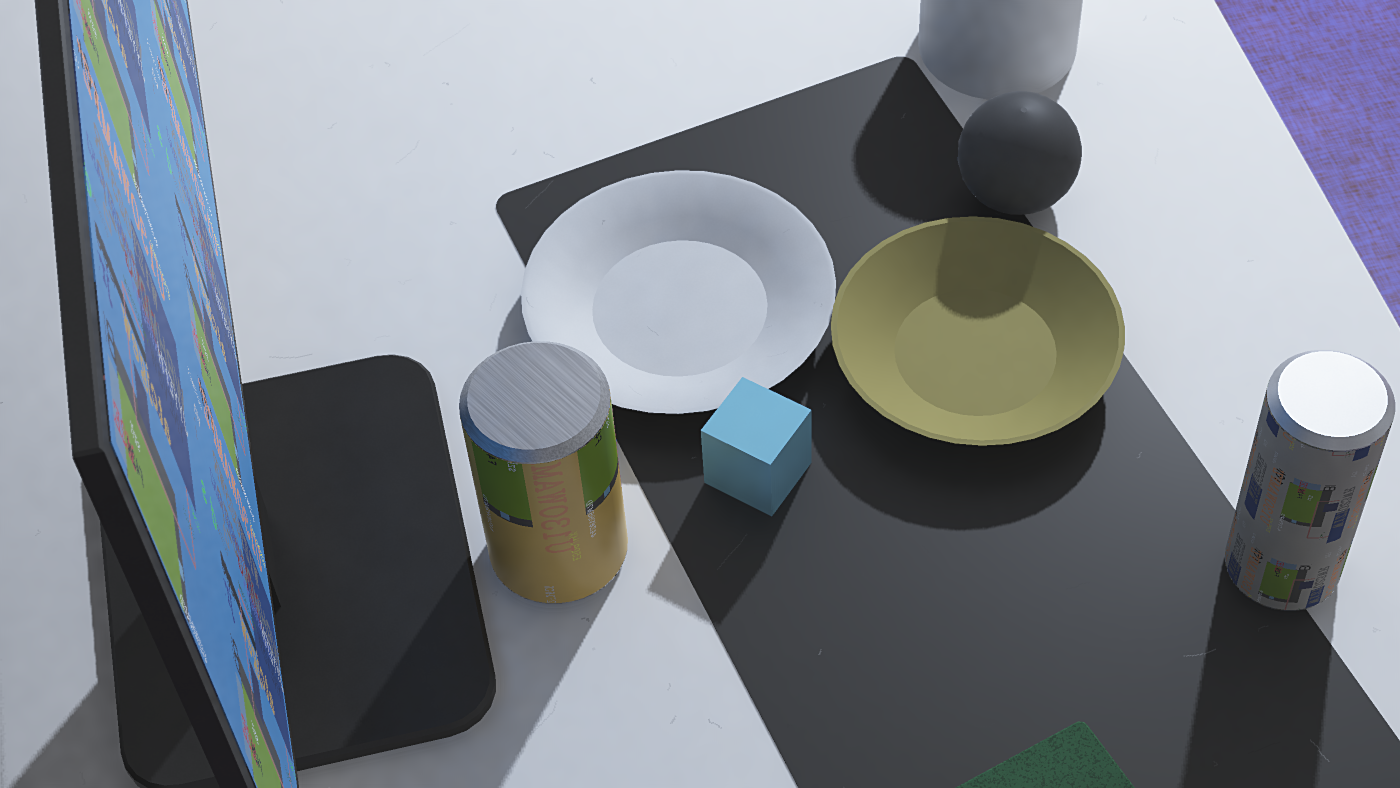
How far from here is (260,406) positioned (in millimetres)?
1139

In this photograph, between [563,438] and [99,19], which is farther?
[563,438]

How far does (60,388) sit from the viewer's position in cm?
116.4

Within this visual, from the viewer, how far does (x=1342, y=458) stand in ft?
3.130

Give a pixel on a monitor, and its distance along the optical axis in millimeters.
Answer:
(190, 468), 747 millimeters

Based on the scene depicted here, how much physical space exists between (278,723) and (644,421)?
1.082 ft

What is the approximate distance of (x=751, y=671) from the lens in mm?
1047

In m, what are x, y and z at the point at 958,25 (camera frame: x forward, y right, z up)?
(1.225, 0.138, 0.196)

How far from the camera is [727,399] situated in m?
1.088

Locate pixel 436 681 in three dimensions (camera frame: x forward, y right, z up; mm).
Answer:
(1040, -119, -130)

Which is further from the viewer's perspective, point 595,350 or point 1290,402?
point 595,350

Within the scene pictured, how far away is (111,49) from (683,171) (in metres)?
0.473

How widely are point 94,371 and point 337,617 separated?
0.481m

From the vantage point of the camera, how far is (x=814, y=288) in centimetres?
116.1

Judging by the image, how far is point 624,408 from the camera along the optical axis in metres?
1.140

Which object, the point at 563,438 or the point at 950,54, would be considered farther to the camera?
the point at 950,54

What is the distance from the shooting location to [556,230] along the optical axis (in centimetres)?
118.7

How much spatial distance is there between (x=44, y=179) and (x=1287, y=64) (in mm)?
1554

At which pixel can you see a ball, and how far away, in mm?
(1019,153), 1158 mm
